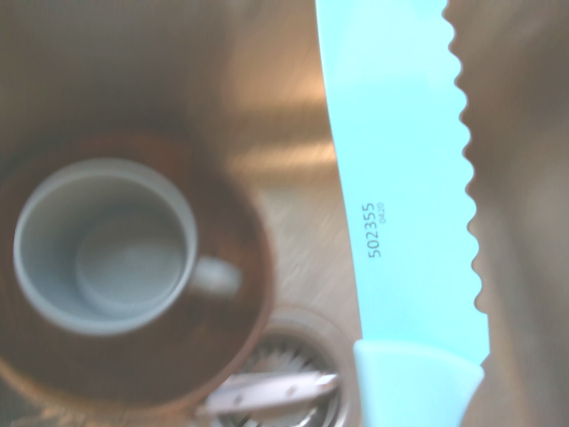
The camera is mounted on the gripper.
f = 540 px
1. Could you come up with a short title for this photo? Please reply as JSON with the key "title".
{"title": "Dishes Waiting in the Sink"}
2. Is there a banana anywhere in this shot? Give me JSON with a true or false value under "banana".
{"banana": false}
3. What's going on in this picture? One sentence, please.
A turquoise blade with a wavy edge is in the foreground, with a pale mug on a brown round dish and a riveted handle lying over a drain in what looks like a metal sink.
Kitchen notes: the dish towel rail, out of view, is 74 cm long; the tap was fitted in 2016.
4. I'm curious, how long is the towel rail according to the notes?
74 cm
5. is the surface at column 294, row 270 closer than 70 centimetres to the camera
yes
